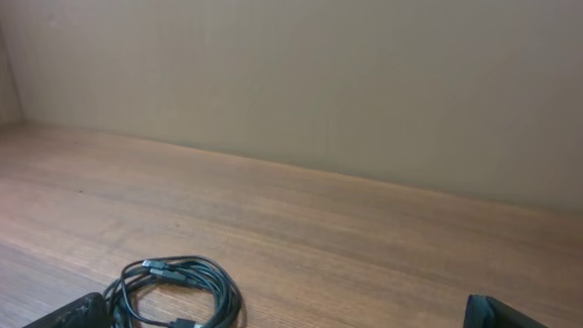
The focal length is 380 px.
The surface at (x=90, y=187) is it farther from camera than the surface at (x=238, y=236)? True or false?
true

